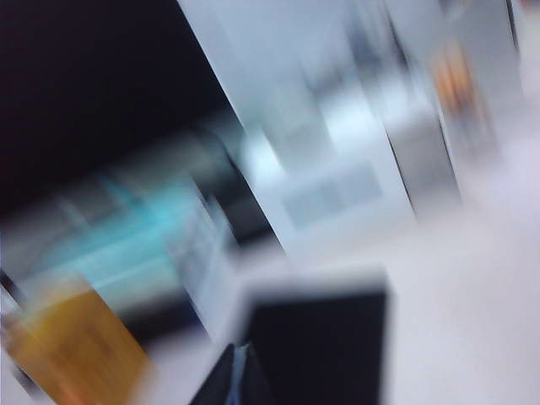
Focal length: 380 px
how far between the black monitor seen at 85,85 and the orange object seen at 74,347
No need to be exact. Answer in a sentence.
The straight-line distance between the black monitor seen at 85,85 and the orange object seen at 74,347 is 29 cm.
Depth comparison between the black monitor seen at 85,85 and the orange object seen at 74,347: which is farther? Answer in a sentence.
Looking at the black monitor seen at 85,85 and the orange object seen at 74,347, the one further back is the black monitor.
